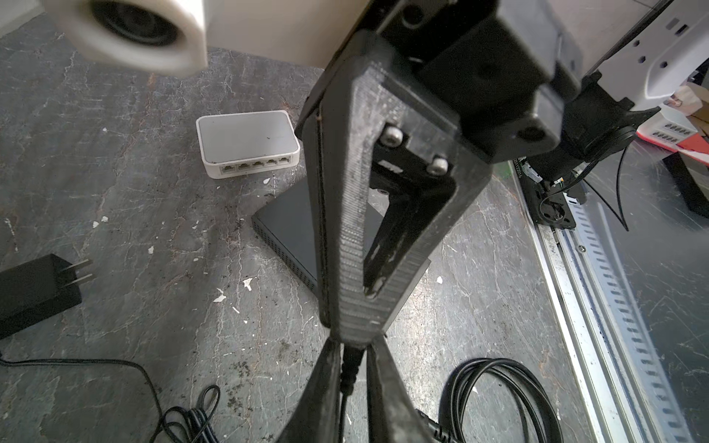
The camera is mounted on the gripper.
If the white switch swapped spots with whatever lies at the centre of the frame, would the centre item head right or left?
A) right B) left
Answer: B) left
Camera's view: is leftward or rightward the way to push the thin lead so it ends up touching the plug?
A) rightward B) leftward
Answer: A) rightward
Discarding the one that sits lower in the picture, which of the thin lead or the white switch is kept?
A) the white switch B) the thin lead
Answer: A) the white switch
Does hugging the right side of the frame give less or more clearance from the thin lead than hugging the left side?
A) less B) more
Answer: B) more
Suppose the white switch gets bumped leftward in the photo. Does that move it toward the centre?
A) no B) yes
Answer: A) no
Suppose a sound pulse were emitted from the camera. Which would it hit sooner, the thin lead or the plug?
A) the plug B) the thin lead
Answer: A) the plug
